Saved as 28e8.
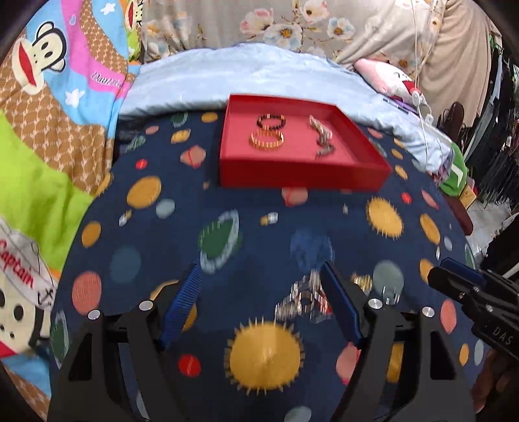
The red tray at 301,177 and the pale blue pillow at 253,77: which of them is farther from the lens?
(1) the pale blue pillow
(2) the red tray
1

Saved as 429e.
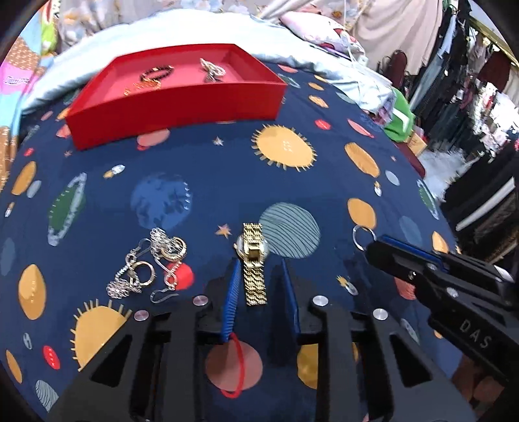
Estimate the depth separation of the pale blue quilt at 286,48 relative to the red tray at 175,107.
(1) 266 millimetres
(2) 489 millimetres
1

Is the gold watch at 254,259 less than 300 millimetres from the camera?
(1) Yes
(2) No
1

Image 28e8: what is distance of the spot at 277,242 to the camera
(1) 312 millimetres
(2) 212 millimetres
2

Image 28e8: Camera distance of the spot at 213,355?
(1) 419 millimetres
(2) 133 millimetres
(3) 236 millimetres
2

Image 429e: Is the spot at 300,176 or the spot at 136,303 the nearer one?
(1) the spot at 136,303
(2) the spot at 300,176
1

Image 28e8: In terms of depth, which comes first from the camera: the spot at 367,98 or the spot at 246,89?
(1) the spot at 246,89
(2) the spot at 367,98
1

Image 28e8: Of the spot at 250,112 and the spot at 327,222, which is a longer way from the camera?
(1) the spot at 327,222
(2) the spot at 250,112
2

